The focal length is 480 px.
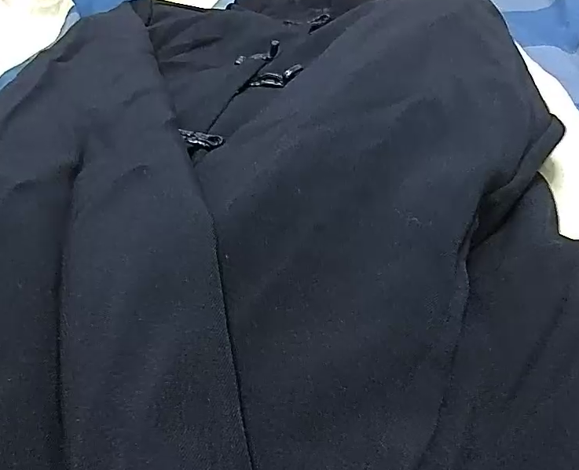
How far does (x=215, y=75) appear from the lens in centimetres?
32.3

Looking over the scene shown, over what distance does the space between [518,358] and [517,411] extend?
1.6cm

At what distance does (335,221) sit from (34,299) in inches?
3.44

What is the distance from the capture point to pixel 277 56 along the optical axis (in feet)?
1.10

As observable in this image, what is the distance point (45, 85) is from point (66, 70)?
0.085 feet

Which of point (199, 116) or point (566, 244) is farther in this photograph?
point (199, 116)

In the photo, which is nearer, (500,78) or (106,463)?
(106,463)

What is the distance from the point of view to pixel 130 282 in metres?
0.12

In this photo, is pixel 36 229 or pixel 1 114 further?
pixel 1 114

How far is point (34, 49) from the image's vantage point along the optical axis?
678mm

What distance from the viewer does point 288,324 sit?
11.3 cm

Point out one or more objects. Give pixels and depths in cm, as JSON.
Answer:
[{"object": "large black coat", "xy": [275, 260], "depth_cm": 12.5}]

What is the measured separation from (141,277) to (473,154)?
0.368 feet

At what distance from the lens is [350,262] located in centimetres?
12.5

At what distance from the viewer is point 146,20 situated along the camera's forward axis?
423 mm

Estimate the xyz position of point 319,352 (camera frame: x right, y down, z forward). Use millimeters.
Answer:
(7, 27, 108)

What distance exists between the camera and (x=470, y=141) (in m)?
0.16

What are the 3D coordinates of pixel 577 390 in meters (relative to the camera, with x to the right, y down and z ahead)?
(0.076, 0.036, 0.105)
